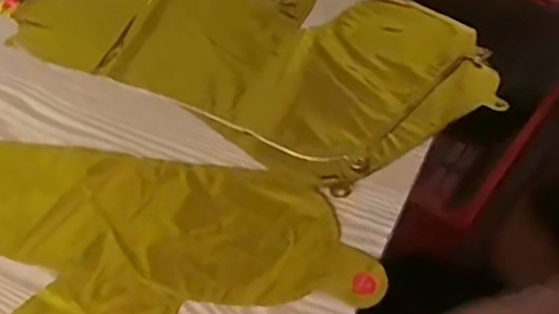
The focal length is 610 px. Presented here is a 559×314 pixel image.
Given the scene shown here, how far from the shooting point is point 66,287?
1.350ft

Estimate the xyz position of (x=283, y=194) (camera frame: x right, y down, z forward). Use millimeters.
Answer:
(3, 28, 451)

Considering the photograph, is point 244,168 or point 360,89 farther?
point 360,89

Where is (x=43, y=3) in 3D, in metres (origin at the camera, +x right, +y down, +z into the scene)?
(-0.235, -0.153, 0.588)

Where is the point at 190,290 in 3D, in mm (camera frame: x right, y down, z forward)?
(-60, 90, 408)

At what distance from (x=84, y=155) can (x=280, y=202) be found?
0.524 ft

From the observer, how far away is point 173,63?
1.772 feet

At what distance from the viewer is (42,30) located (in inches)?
22.19

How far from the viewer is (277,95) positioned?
49.9 cm

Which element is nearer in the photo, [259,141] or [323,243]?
[323,243]

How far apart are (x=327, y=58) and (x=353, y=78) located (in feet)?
0.093

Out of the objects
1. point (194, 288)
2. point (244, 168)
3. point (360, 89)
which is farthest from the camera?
point (360, 89)

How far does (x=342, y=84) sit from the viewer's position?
507 mm

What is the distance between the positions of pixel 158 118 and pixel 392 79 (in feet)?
0.654

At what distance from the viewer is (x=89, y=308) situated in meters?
0.403

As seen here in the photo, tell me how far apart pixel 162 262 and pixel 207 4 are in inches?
10.56

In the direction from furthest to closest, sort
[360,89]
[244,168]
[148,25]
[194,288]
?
[148,25], [360,89], [244,168], [194,288]

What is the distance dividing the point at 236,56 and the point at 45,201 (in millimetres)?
202

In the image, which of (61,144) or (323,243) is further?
(61,144)

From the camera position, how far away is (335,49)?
525mm

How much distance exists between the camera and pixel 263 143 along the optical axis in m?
0.478

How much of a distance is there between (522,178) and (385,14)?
39.7 centimetres

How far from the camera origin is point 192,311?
400mm
